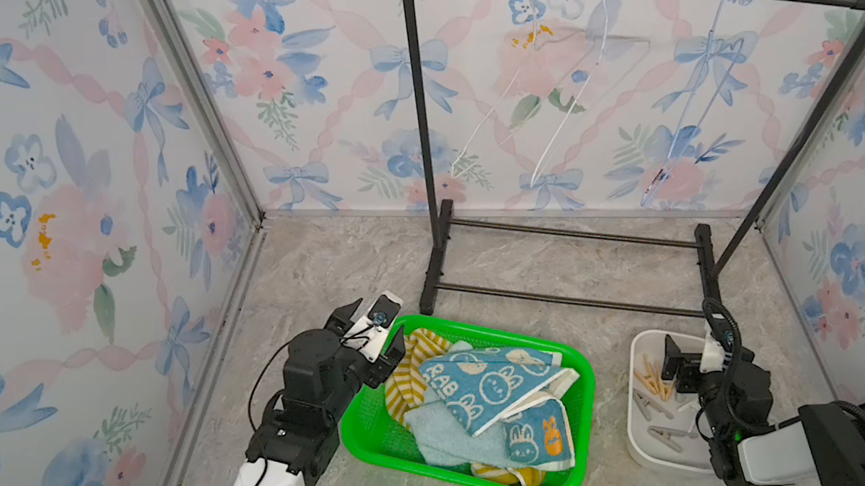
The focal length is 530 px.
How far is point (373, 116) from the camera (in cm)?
107.6
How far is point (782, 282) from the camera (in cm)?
118.0
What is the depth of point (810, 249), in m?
1.10
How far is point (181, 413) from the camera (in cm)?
97.8
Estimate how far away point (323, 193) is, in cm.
123.4
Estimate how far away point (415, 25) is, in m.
0.77
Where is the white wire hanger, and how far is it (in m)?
(563, 185), 1.218 m
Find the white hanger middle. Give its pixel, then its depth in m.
(604, 52), 0.975 m
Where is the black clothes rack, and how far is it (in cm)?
(433, 288), 108.4 cm
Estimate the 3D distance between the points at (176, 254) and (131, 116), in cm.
25.1
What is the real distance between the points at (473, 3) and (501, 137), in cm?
27.7
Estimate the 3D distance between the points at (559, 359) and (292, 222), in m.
0.70
